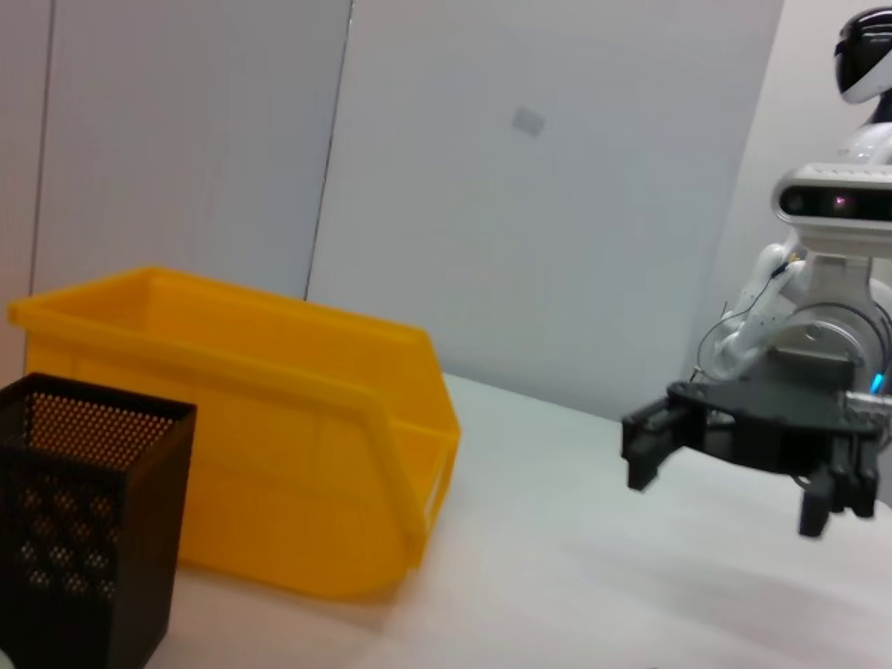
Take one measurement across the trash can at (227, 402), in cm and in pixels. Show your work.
Real span: about 17.3 cm
Opposite edges: (189, 568), (254, 290)
Span in the image = sqrt((254 - 189)^2 + (568 - 290)^2) = 285 px
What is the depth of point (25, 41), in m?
0.481
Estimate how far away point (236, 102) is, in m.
0.703
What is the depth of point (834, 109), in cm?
219.6
